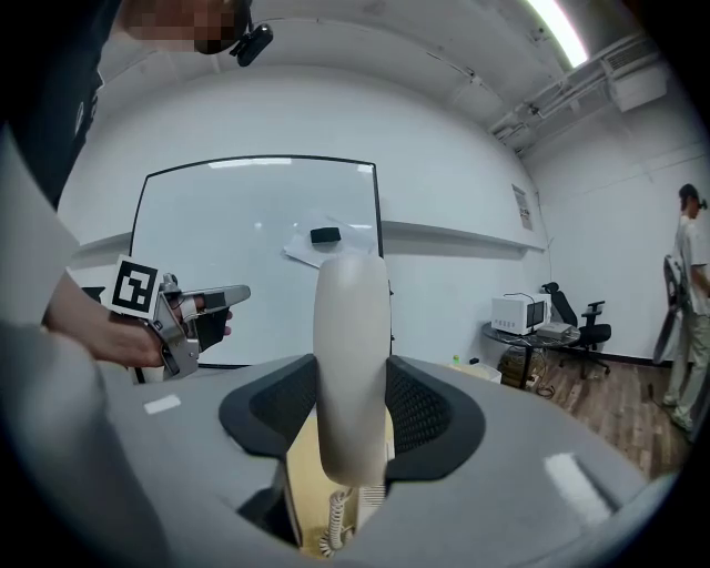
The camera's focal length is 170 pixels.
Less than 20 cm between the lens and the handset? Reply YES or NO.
YES.
